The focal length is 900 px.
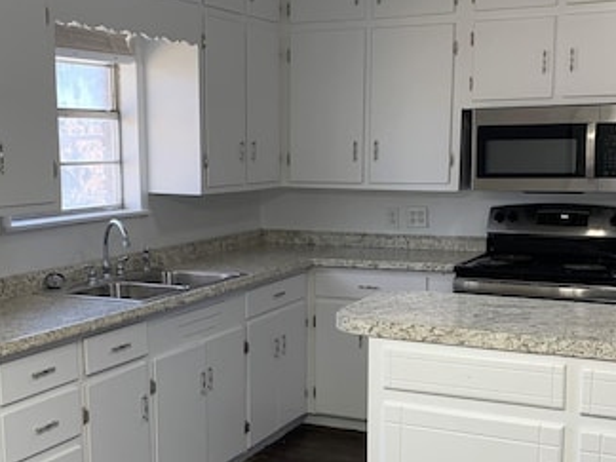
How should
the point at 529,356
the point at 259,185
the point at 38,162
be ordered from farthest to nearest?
1. the point at 259,185
2. the point at 38,162
3. the point at 529,356

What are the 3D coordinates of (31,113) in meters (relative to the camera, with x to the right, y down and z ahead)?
(-1.01, -0.43, 3.29)

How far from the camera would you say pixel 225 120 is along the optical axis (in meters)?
4.52

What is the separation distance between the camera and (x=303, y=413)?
479 cm

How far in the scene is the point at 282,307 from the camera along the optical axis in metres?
4.48

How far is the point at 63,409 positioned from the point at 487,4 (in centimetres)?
292

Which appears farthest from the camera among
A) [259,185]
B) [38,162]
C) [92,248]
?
[259,185]

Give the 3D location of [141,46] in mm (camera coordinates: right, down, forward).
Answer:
(-792, -870, 4335)

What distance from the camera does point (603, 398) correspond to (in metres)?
2.11

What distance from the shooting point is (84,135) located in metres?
4.11

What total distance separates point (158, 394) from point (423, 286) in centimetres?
160

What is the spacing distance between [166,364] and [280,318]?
102cm

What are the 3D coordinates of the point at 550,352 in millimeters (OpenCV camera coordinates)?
(582, 293, 2152)

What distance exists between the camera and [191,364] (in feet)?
12.2

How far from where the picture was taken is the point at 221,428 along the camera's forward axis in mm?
3970

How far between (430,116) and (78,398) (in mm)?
2507

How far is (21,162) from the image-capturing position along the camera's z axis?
3.27 meters

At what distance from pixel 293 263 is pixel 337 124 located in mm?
868

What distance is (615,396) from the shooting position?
209 cm

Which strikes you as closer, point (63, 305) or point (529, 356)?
point (529, 356)

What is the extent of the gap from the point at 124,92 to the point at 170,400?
1.58 m

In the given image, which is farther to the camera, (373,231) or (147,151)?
(373,231)
